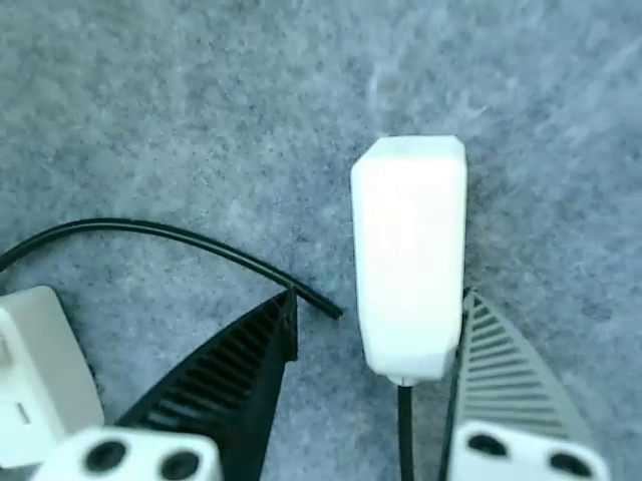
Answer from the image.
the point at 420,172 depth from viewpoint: 3 in
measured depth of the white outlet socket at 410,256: 4 in
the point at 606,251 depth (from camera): 4 in
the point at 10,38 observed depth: 5 in
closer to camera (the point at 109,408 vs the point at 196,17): The point at 196,17
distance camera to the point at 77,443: 3 in
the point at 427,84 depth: 4 in
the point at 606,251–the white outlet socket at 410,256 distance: 2 in
